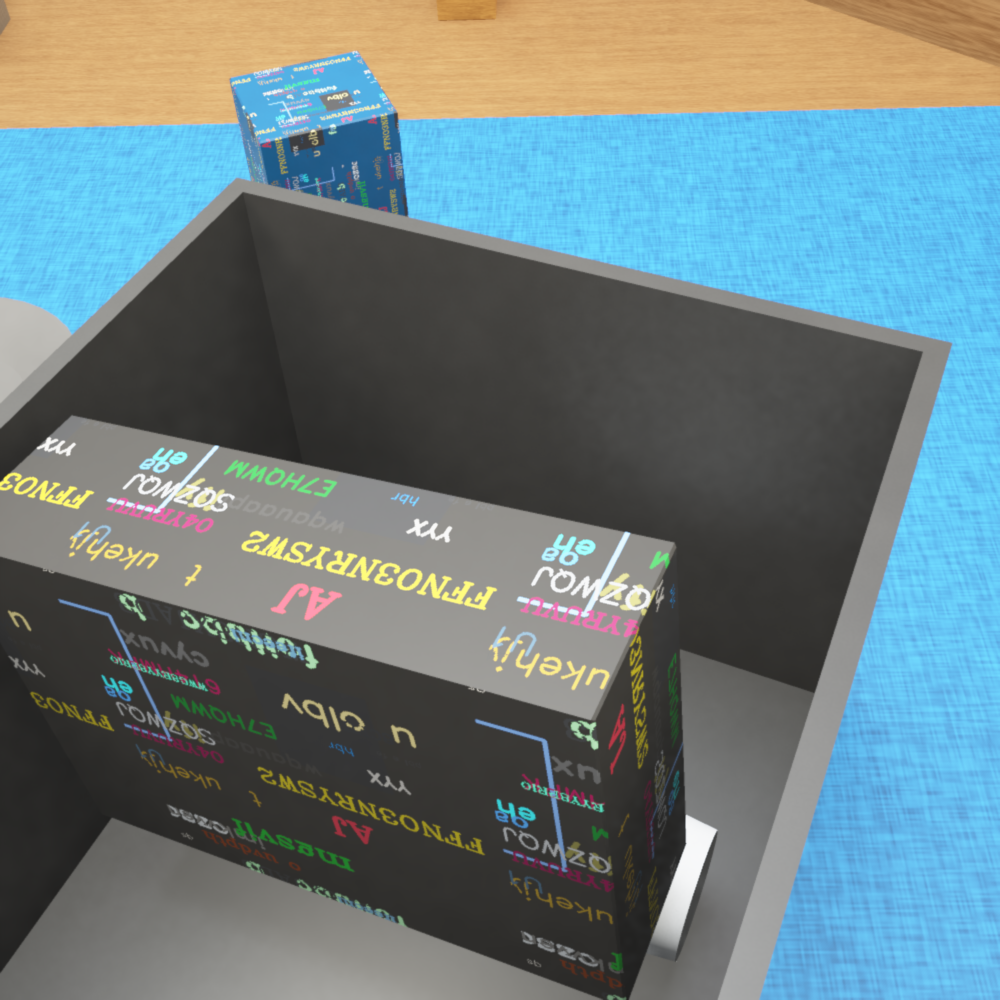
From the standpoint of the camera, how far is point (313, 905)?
1.709ft

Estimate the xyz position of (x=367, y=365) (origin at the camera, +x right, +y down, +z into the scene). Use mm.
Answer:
(-61, -62, 554)

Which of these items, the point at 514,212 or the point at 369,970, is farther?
the point at 514,212

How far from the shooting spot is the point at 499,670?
0.314m

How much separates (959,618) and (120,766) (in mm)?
414

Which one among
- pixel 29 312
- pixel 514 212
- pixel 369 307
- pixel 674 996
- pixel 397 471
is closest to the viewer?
pixel 674 996

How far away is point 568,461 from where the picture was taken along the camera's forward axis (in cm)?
54.3

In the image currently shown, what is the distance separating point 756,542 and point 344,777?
0.233 meters

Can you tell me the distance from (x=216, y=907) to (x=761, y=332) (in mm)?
333

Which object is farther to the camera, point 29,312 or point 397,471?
point 29,312

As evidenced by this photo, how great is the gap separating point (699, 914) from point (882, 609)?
0.198 m

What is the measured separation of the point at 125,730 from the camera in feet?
1.379

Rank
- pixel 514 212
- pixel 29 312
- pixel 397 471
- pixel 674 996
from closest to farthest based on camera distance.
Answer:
pixel 674 996 → pixel 397 471 → pixel 29 312 → pixel 514 212

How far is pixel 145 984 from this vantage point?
0.500 metres

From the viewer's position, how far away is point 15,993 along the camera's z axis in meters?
0.500

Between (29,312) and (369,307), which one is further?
(29,312)

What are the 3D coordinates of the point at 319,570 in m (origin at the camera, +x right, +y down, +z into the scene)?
(-0.053, 0.021, 0.351)

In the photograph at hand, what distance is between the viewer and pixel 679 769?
404mm

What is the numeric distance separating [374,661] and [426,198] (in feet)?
2.070

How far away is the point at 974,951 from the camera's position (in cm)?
50.0

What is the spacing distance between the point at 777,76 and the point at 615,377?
246.4 centimetres

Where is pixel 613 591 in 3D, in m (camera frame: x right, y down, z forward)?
(0.031, 0.025, 0.330)

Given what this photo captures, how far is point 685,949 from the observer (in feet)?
1.647
